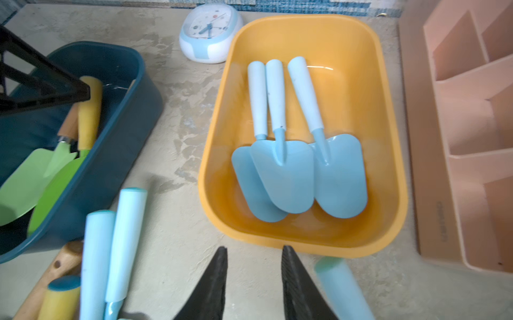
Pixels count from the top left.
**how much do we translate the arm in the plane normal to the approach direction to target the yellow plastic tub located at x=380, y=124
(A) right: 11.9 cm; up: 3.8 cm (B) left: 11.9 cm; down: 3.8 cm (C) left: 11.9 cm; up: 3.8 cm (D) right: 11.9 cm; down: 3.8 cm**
A

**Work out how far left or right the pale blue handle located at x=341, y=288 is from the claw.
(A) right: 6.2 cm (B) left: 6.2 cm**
A

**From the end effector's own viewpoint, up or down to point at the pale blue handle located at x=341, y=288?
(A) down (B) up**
A

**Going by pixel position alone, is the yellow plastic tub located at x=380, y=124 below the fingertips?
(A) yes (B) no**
B

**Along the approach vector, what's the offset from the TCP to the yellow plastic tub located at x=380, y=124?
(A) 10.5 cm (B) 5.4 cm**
A

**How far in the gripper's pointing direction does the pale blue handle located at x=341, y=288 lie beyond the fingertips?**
1.5 cm

